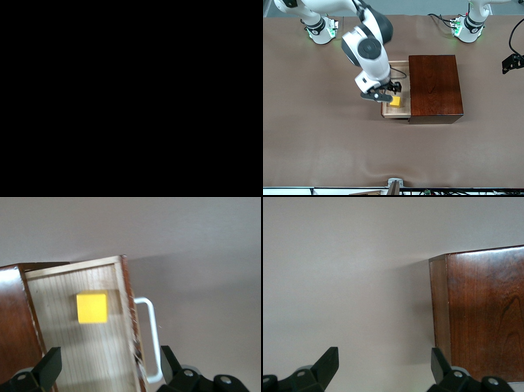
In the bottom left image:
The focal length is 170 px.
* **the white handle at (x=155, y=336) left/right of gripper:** Right
